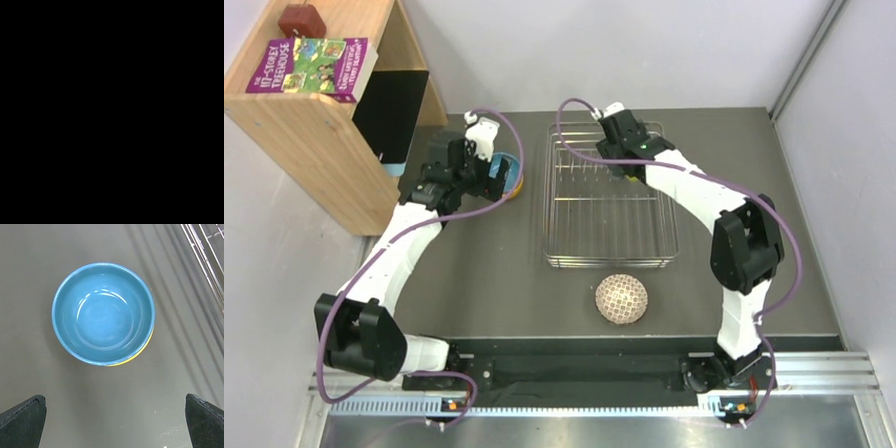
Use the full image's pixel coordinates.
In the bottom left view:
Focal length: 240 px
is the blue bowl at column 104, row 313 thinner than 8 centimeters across no
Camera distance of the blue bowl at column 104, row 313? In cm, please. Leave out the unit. 31.1
